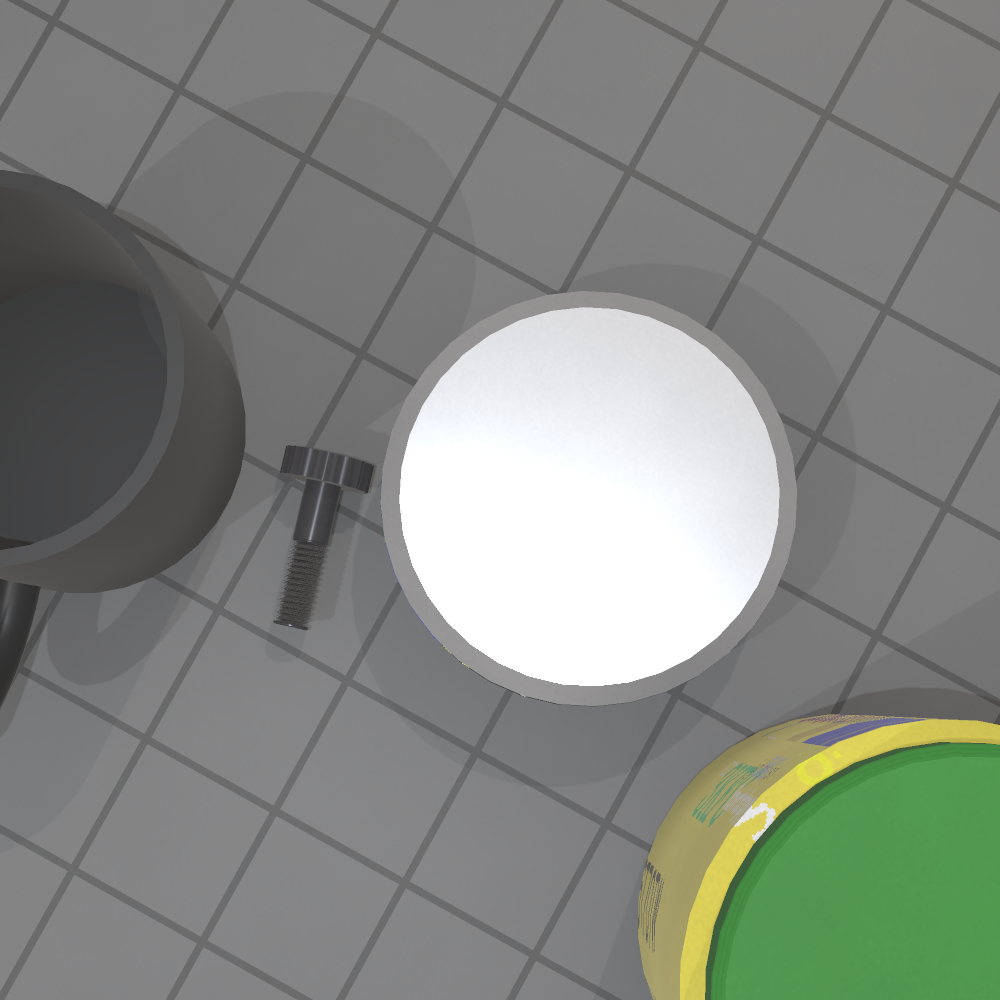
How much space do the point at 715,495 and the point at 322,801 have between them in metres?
0.109

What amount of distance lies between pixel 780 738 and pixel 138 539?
0.129 m

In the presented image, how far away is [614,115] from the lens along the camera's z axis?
54.0 centimetres

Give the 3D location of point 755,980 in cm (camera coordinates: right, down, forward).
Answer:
(3.9, 7.3, 37.5)

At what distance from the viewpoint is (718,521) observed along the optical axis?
49.7 cm

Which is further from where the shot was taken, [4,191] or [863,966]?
[4,191]

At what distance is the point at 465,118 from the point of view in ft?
1.770

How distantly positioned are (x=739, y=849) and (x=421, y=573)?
12.3 centimetres

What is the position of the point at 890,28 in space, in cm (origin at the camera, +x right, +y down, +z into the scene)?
(8.6, -10.4, 54.1)

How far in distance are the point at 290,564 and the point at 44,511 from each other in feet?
0.177

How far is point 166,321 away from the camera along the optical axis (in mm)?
433

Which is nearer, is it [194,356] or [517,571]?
[194,356]

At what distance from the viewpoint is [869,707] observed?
529 mm

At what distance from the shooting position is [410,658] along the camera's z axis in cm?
53.0

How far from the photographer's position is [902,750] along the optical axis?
15.07 inches

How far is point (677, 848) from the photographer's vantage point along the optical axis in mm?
461

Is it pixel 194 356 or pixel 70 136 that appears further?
pixel 70 136
